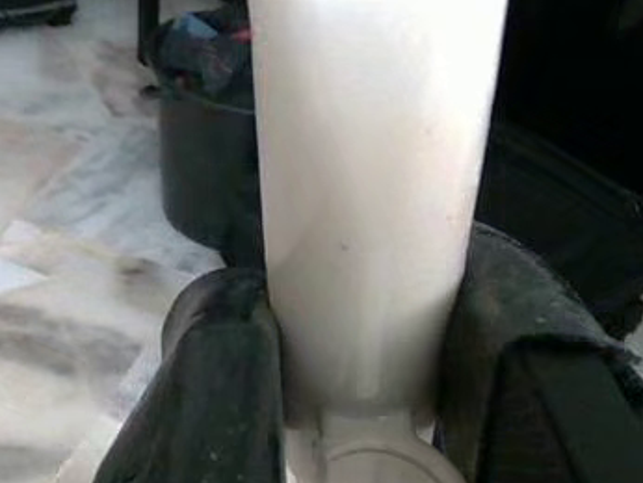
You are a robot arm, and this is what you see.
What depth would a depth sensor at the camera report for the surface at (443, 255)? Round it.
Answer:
Around 8 cm.
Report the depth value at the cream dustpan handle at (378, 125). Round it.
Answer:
Somewhere near 7 cm.
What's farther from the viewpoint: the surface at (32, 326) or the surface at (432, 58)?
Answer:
It would be the surface at (32, 326).
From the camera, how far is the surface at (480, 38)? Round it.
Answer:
Roughly 7 cm from the viewpoint.
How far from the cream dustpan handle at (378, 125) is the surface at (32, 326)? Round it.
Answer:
roughly 101 cm
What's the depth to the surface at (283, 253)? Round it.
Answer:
Roughly 8 cm.
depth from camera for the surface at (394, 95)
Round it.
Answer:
7 cm or so.
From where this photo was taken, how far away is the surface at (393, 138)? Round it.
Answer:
Approximately 7 cm.
